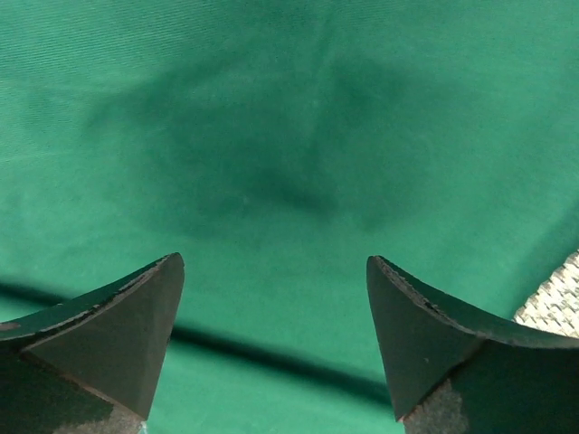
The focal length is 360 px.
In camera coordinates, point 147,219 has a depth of 0.155 metres.
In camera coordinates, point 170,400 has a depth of 0.256 metres.
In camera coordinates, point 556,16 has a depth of 0.109 metres.
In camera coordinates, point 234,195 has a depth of 0.148 metres.
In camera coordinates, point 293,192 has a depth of 0.147 metres.
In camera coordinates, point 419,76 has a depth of 0.119 metres.
